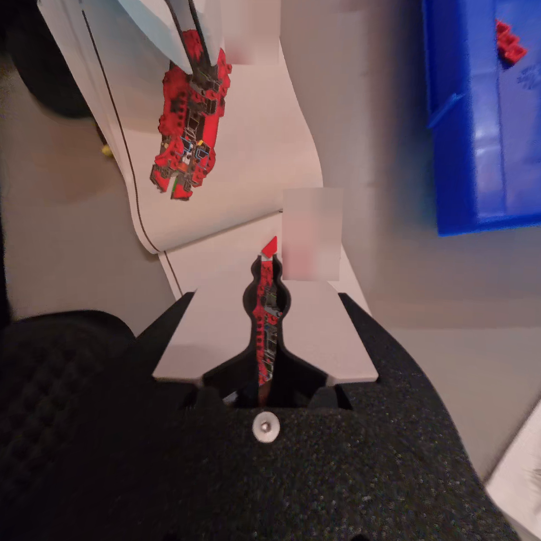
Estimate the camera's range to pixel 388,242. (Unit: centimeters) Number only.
15.4
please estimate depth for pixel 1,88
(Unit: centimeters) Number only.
18.6
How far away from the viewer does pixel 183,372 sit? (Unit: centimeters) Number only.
6.5
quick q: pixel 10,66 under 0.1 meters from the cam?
No
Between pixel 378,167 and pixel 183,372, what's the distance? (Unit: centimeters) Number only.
16.7
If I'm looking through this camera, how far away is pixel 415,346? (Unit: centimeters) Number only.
15.1
